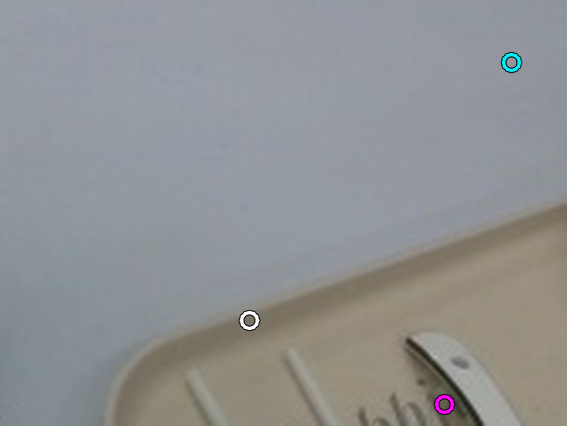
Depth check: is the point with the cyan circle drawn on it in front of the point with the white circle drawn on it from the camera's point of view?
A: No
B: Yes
A
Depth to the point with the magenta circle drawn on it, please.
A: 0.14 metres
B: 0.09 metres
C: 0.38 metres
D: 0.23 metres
D
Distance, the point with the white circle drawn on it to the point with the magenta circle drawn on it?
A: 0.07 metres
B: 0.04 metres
A
